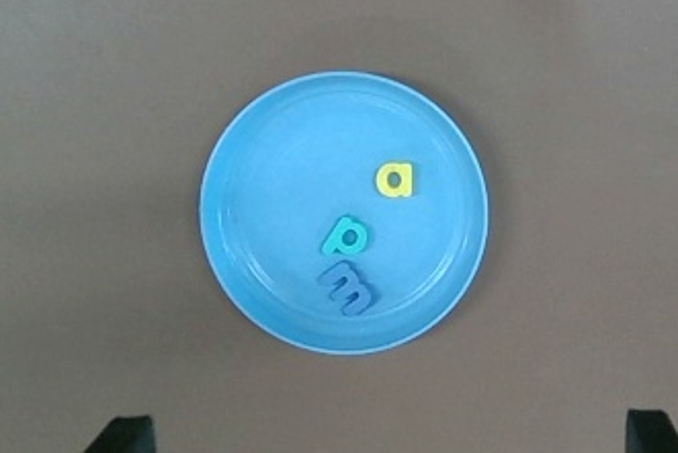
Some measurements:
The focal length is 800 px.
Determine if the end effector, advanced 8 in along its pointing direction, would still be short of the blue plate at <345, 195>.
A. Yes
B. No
A
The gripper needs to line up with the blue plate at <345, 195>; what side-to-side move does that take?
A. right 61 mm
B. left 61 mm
B
